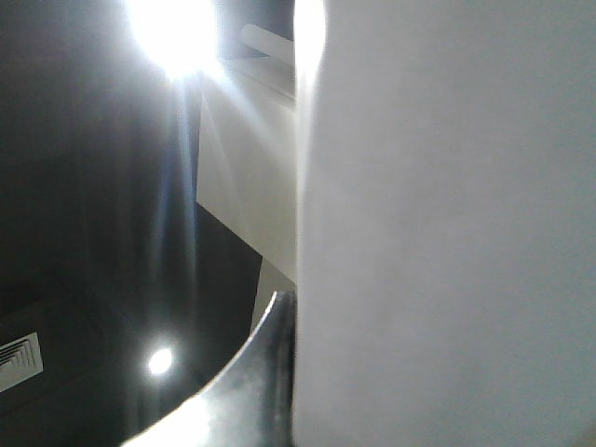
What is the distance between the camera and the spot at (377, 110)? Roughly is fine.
6cm.

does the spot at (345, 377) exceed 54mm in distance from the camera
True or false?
True.

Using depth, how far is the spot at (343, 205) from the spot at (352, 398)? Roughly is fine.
3cm.

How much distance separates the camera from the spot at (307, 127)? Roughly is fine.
7cm.

